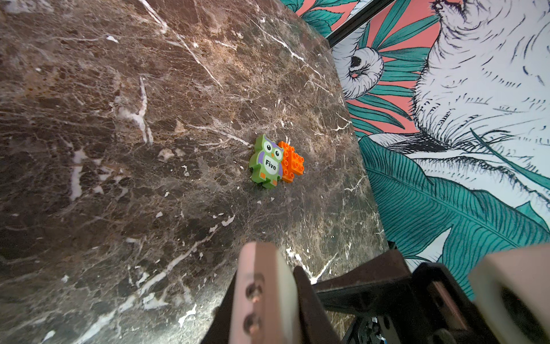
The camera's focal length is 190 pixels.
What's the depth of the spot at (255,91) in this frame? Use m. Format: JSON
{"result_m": 0.340}

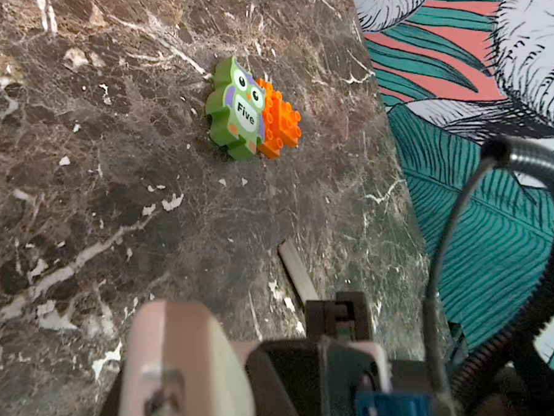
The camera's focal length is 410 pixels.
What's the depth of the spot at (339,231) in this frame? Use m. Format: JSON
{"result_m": 0.473}

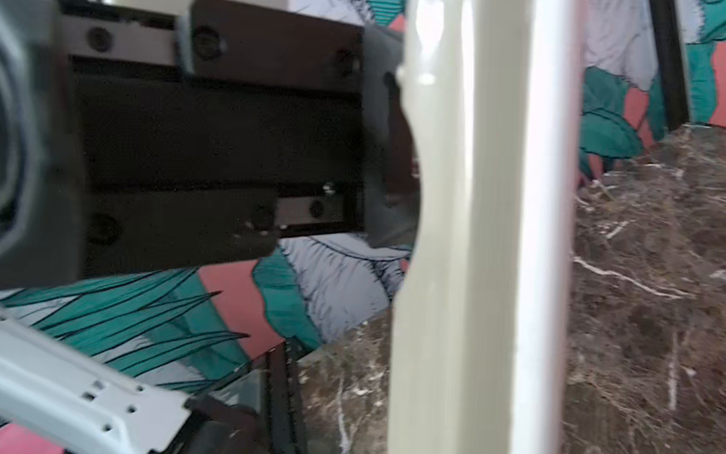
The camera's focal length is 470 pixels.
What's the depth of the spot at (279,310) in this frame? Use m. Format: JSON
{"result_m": 0.734}

